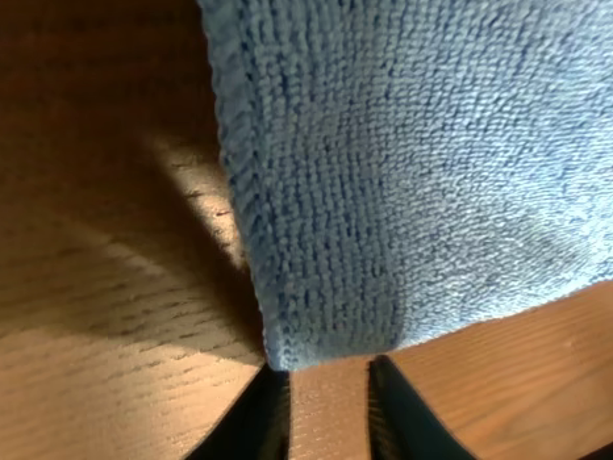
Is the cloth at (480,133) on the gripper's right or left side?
Right

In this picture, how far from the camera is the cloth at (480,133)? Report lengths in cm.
About 7.2cm

